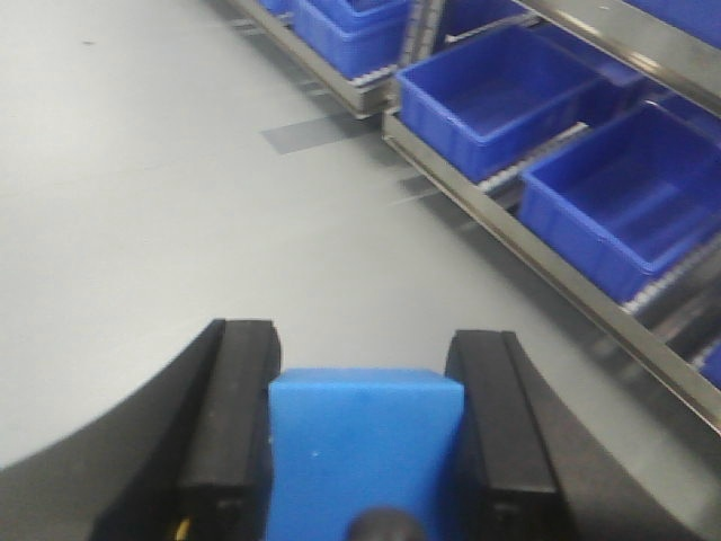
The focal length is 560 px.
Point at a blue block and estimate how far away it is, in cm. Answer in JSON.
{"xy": [365, 451], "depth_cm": 10.7}
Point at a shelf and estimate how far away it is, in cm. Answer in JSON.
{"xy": [531, 242], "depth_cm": 139.1}
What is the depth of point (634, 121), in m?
1.484
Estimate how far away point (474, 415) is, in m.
0.098
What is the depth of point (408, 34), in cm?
171.8
